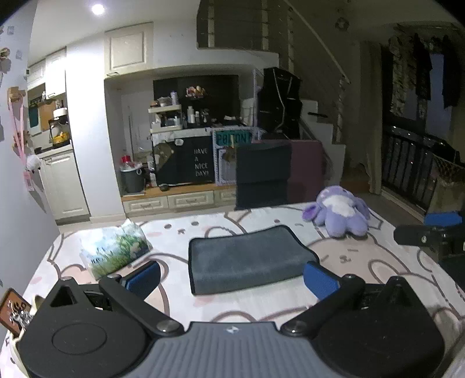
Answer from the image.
What does the dark grey towel measure lengthwise in m? No need to be exact. About 0.30m
Which of the dark grey towel and the purple plush toy is at the front, depth-wise? The dark grey towel
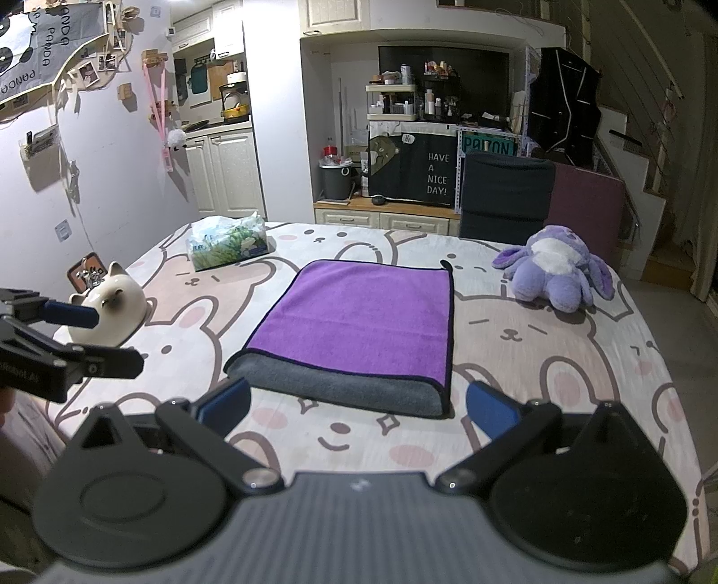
Which of the purple plush toy and the plastic-wrapped pack is at the front, depth-wise? The purple plush toy
